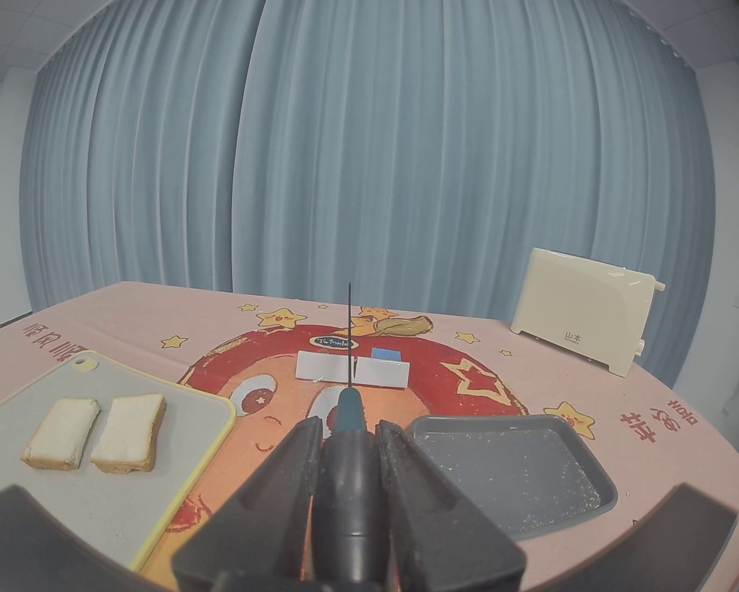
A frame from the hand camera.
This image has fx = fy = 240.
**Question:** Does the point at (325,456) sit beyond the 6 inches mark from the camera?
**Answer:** No

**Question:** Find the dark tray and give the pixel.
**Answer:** (513,474)

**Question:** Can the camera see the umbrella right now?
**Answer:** No

